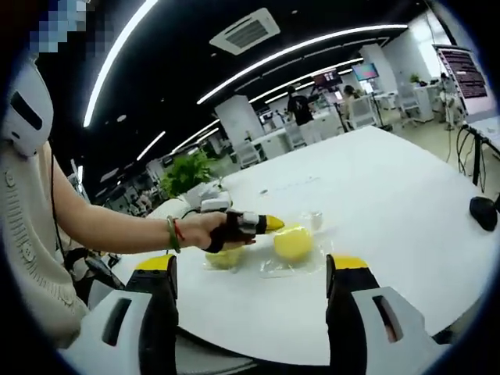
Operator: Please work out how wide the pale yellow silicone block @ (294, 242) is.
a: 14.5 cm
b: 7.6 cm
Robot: b: 7.6 cm
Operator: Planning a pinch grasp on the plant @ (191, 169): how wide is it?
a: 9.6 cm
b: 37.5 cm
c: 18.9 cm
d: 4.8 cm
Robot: c: 18.9 cm
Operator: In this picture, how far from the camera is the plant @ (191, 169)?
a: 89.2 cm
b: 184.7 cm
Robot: a: 89.2 cm
